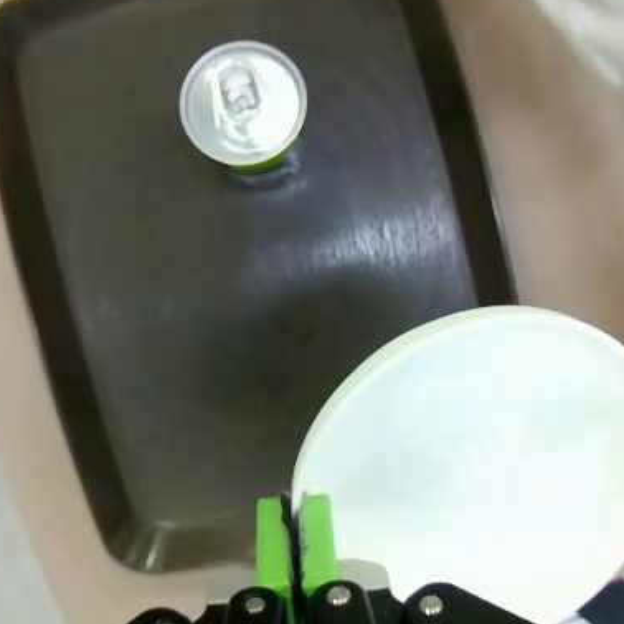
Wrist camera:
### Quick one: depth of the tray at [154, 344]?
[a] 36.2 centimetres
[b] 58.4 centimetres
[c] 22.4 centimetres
a

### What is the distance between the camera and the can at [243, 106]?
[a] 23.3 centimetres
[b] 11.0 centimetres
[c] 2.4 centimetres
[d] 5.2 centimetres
a

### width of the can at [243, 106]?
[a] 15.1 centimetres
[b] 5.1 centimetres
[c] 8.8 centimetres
b

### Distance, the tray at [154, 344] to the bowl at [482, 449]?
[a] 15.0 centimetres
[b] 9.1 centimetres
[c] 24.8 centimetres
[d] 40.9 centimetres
c

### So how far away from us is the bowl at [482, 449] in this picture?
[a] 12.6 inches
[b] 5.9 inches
b

